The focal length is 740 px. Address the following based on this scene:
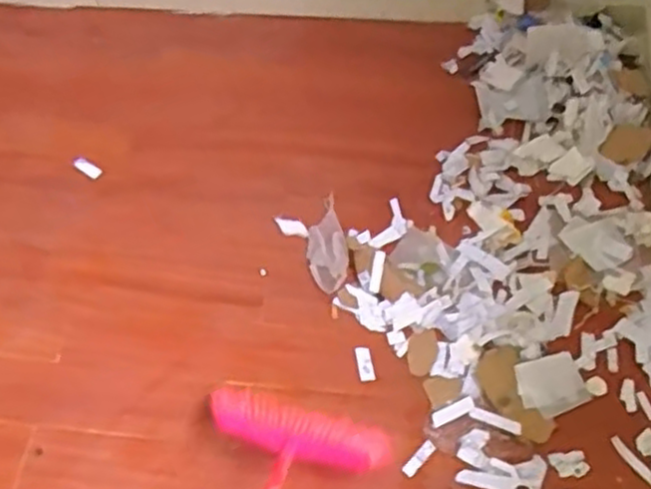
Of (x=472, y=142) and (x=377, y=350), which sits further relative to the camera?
(x=472, y=142)

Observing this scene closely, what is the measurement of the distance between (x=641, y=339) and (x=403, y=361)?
1.531 ft

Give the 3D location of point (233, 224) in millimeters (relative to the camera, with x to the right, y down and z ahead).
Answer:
(-204, -46, 1641)

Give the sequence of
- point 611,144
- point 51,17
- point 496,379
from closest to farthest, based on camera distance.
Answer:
point 496,379
point 611,144
point 51,17

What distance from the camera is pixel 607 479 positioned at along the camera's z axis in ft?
4.324

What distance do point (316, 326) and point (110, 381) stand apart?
1.392 ft

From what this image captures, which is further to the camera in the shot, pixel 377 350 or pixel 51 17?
pixel 51 17

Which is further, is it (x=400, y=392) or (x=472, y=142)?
(x=472, y=142)

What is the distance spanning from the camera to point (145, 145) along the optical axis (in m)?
1.767

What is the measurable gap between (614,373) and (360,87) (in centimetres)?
89.0

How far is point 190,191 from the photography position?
5.579 feet

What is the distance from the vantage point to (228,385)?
4.779 ft

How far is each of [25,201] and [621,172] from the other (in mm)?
1358

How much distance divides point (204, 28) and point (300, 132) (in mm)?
434

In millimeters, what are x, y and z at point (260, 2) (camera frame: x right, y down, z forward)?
(-174, -650, 1984)

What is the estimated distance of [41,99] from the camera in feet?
6.070

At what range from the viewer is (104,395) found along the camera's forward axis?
1455mm

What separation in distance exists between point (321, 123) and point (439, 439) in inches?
31.29

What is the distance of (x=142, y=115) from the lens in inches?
70.45

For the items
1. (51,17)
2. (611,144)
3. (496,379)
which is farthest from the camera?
(51,17)

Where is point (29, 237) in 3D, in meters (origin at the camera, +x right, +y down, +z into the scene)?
(-0.674, -0.017, 1.679)

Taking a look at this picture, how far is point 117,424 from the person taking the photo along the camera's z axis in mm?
1427

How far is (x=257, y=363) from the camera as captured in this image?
1.470m
